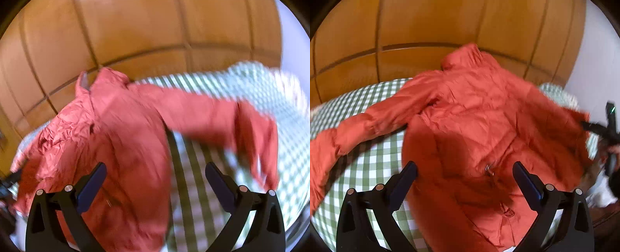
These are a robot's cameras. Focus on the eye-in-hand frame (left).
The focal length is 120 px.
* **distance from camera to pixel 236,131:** 20 centimetres
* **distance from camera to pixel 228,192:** 6 centimetres
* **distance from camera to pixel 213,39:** 39 centimetres
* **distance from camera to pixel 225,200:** 6 centimetres
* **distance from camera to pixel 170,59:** 46 centimetres
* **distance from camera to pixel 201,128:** 23 centimetres
